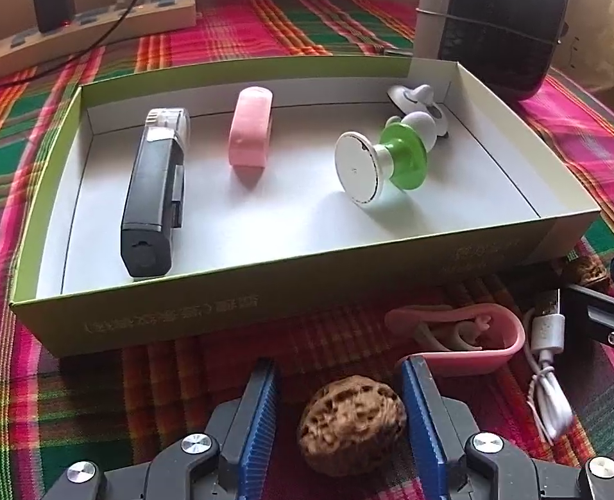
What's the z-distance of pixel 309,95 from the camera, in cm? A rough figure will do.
Roughly 23 centimetres from the viewpoint.
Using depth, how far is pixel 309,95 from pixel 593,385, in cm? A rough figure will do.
Just about 22 centimetres.
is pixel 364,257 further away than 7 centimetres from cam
yes
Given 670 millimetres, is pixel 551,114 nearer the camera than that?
yes
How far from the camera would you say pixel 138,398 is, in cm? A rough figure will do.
12 centimetres from the camera.
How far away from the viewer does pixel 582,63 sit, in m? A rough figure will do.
I'd estimate 0.56 metres.
